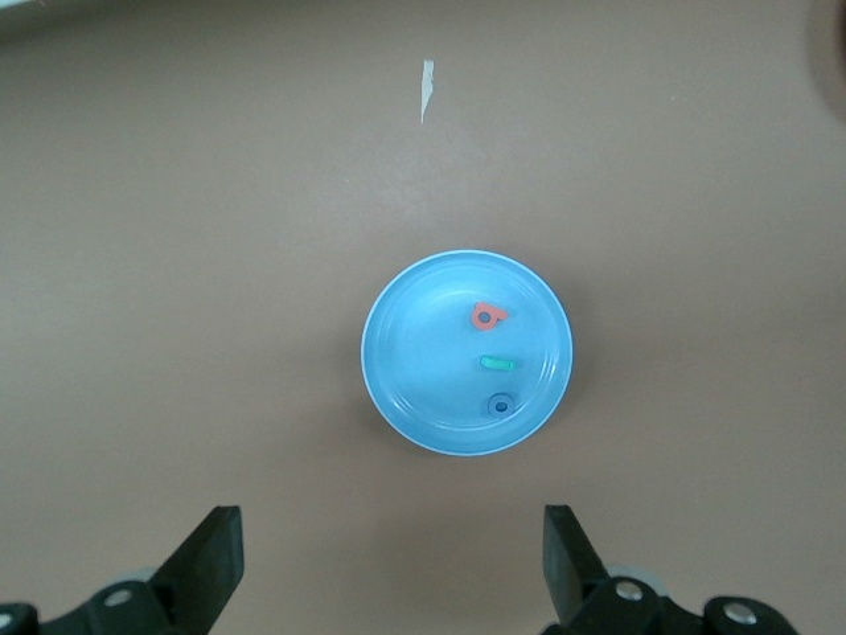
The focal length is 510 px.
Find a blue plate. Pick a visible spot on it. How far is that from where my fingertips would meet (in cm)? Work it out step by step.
Where the fingertips would meet: pixel (394, 517), depth ≈ 16.4 cm
Blue plate: pixel (468, 340), depth ≈ 49.8 cm
Ahead = object depth - fingertip depth = 49.8 - 16.4 = 33.4 cm
Right of the fingertips ≈ 5.0 cm
Down from the fingertips ≈ -4.5 cm
Straight-line distance = √(ahead² + right² + down²) = √(33.4² + 5.0² + (-4.5)²) = 34.1 cm
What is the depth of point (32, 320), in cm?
50.9
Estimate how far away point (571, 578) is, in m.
0.119
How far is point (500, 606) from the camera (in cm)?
54.9
